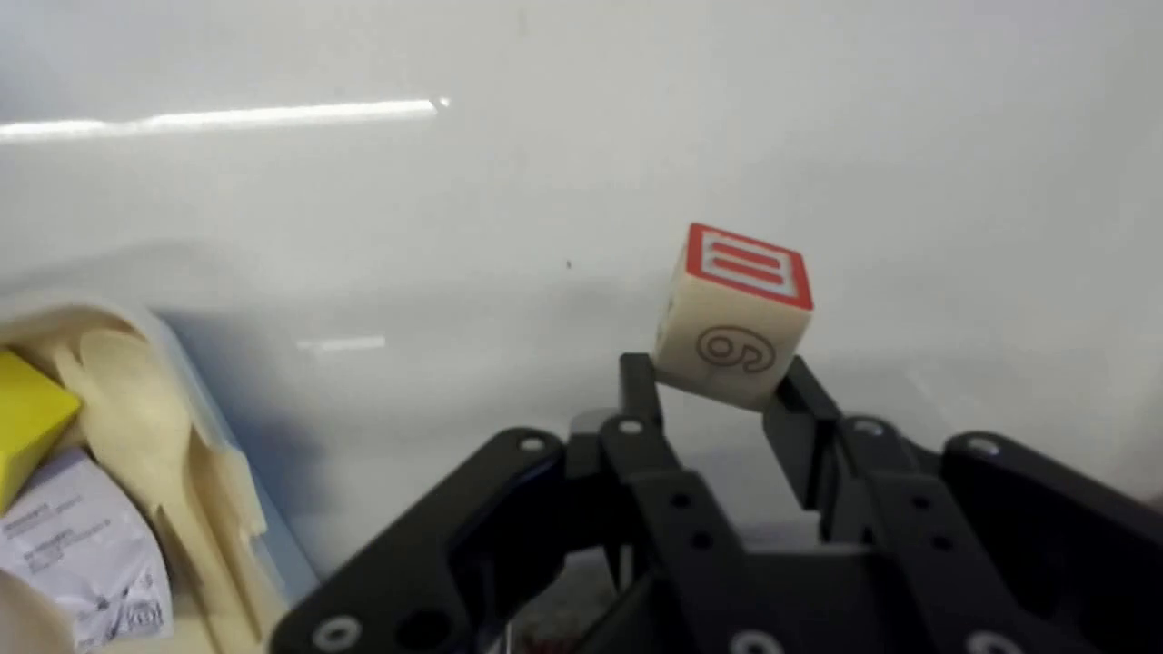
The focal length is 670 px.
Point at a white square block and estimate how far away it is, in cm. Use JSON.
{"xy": [735, 319], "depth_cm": 14.5}
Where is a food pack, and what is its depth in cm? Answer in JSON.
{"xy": [91, 558], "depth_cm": 24.5}
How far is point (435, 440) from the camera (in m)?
0.250
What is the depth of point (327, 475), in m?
0.253
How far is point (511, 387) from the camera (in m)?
0.242
